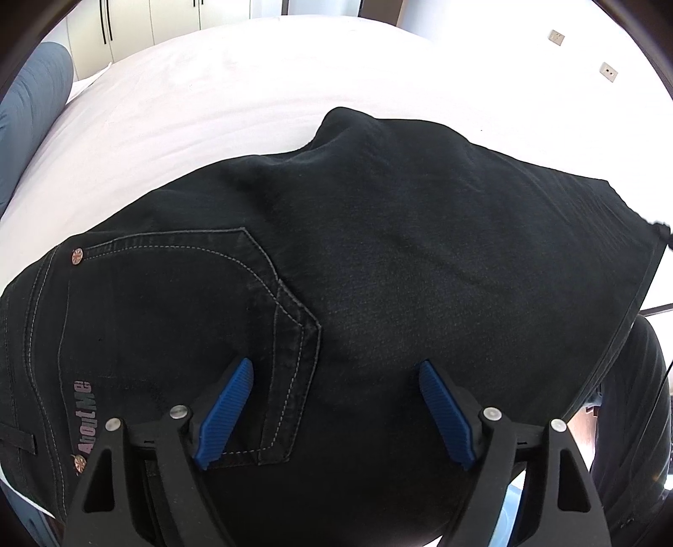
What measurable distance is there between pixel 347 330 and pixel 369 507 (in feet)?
0.333

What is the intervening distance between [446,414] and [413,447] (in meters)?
0.043

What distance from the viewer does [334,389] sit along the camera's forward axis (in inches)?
4.97

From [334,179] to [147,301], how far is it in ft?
0.459

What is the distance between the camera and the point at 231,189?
6.18 inches

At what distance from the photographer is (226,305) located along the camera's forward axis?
13.2 centimetres

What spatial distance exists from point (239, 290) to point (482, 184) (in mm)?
199

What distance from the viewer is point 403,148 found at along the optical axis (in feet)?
0.586

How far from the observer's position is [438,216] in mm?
159

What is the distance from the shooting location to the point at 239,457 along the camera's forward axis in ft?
0.362

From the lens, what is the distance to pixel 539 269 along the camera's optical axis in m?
0.158

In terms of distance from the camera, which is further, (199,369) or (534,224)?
(534,224)

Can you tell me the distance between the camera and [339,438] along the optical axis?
120 millimetres

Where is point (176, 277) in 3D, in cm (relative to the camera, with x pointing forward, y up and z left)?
(13.0, 0.7, 9.2)

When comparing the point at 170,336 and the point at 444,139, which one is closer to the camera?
the point at 170,336

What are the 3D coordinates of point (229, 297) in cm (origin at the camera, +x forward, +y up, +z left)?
(13.3, -0.4, 5.8)

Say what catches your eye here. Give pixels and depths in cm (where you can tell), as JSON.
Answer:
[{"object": "copper rivet", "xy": [77, 257]}, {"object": "stitched back pocket", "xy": [236, 295], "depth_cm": 13.3}, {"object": "white-sheeted bed", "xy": [219, 88]}, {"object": "black denim pants", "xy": [379, 261], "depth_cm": 14.3}]

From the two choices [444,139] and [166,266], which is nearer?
[166,266]
